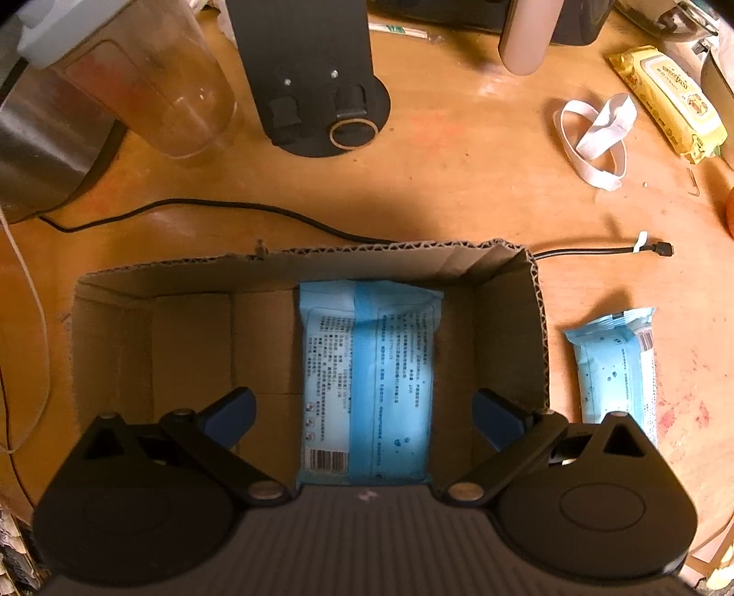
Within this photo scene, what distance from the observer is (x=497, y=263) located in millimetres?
145

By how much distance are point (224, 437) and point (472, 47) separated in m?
0.33

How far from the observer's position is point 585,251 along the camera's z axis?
7.34 inches

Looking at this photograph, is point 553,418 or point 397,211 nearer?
point 553,418

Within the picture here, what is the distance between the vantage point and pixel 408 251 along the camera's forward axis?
13.3 cm

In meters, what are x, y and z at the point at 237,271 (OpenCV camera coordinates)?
(-0.060, -0.018, 0.154)

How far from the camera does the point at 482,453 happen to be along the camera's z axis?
0.564 feet

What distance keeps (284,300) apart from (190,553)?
0.17 m

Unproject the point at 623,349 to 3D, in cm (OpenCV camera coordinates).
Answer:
(16.4, 2.6, 16.9)

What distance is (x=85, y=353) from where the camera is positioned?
0.14 m

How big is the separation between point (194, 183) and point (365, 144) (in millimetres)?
131

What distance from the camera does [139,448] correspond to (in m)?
0.06

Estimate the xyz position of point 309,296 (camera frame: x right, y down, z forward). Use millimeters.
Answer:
(-30, -7, 188)

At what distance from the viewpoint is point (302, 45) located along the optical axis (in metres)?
0.13

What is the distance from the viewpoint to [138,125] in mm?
156

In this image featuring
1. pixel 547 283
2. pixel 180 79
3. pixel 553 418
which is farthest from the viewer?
pixel 547 283

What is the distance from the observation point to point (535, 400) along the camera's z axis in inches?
4.84

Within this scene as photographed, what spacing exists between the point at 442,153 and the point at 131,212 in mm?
241

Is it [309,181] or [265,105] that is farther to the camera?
[309,181]

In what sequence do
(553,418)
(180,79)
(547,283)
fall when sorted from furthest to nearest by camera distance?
(547,283), (180,79), (553,418)

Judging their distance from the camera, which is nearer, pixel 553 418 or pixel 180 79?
pixel 553 418

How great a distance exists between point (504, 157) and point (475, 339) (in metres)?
0.13

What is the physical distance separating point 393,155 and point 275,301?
0.12m
